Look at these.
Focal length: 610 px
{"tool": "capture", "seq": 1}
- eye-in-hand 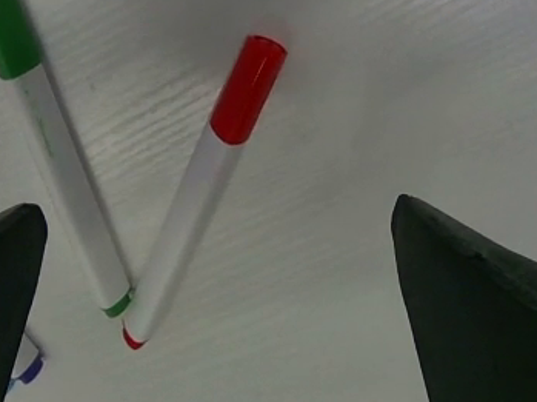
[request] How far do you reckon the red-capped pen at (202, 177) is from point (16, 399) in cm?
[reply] 13.1 centimeters
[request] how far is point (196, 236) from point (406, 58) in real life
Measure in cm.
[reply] 8.9 centimeters
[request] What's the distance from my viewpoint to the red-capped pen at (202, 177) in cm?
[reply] 19.1 centimeters
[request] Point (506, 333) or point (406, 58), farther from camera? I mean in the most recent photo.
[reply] point (406, 58)
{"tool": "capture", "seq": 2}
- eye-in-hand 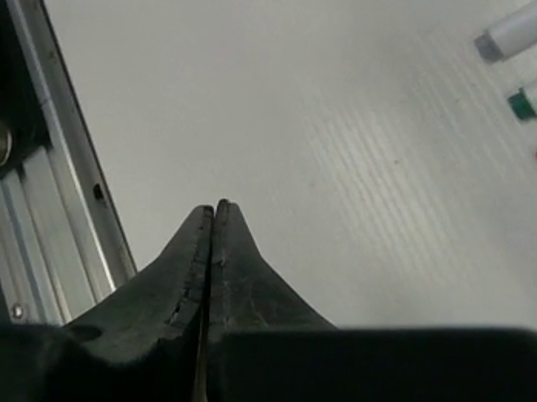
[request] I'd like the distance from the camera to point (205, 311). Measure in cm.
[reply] 8.8 centimeters
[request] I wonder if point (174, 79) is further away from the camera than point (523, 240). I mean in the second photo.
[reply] yes
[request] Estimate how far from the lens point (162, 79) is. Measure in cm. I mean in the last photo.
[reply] 31.5 centimeters
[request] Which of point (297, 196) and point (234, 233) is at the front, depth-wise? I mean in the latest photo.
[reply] point (234, 233)
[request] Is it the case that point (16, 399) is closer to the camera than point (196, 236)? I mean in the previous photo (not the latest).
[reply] no
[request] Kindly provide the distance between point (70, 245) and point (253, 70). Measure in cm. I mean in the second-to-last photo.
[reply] 9.0 centimeters
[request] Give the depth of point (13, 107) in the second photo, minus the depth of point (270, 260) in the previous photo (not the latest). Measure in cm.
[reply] 15.2 centimeters
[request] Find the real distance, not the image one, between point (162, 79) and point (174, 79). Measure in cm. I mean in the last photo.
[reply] 0.8 centimeters
